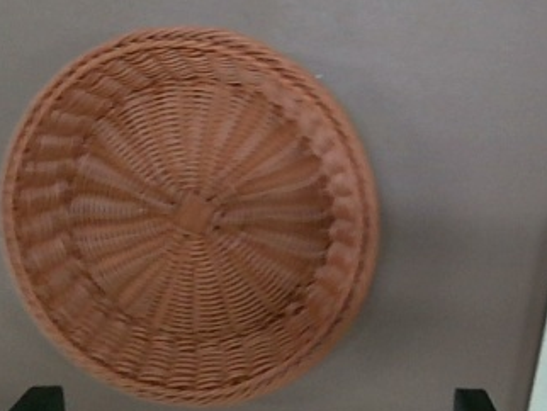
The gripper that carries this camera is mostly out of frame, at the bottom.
> Distance the end effector must still advance to draw level with the reddish-brown wicker basket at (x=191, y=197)? I need it in cm.
37.6
> Would the tool's pointing direction hit within 3.5 centimeters of the reddish-brown wicker basket?
No
